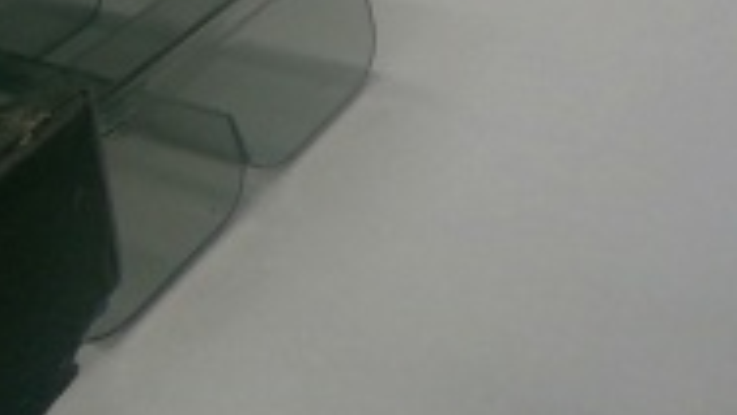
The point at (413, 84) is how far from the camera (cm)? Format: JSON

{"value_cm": 24.8}

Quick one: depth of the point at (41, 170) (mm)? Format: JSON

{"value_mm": 79}

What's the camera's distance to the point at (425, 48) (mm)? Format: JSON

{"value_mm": 261}

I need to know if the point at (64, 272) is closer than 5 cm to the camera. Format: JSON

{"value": false}

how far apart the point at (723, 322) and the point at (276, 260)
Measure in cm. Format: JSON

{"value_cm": 10.1}

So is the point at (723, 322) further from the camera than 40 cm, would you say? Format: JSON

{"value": false}

